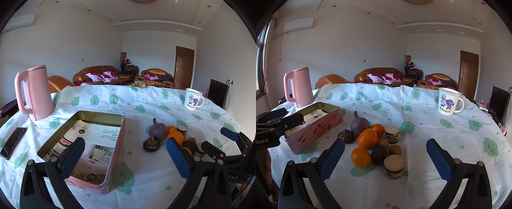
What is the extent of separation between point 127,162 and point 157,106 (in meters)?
0.322

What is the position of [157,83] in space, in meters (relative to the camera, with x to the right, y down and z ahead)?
(0.877, -0.698, 2.475)

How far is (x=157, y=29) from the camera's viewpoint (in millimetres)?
3000

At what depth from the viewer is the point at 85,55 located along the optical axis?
100.19 inches

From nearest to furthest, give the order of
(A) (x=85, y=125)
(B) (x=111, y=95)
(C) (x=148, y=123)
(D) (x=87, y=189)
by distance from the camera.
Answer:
(D) (x=87, y=189) → (A) (x=85, y=125) → (C) (x=148, y=123) → (B) (x=111, y=95)

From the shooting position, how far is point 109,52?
3461mm

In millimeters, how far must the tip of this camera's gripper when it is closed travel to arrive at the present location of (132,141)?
121

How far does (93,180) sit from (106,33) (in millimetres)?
4242

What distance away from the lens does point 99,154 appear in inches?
7.73

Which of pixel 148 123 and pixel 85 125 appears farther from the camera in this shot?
pixel 148 123

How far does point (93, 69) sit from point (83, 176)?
10.044ft

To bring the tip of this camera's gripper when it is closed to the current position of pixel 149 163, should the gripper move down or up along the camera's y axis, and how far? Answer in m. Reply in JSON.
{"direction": "down", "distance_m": 0.077}

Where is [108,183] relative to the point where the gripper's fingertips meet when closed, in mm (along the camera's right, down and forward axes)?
(-24, 69, -21)

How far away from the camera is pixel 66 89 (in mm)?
436

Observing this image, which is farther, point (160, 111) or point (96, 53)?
point (96, 53)

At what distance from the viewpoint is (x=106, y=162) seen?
179 millimetres

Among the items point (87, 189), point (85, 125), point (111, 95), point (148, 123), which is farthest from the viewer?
point (111, 95)

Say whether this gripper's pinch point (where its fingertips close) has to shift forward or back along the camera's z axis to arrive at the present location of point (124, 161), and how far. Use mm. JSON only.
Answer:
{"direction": "forward", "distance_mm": 54}

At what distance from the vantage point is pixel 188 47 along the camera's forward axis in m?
2.978

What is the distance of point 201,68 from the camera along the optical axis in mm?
2470

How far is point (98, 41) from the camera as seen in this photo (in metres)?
2.797

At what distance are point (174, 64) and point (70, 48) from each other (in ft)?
13.022

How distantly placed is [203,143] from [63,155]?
0.195 metres

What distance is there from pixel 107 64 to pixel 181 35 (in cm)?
359.1

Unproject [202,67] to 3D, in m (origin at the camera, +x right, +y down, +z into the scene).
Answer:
(2.722, -1.490, 2.422)

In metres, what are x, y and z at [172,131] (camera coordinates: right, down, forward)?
(0.117, 0.054, 0.219)

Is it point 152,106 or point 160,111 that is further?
point 152,106
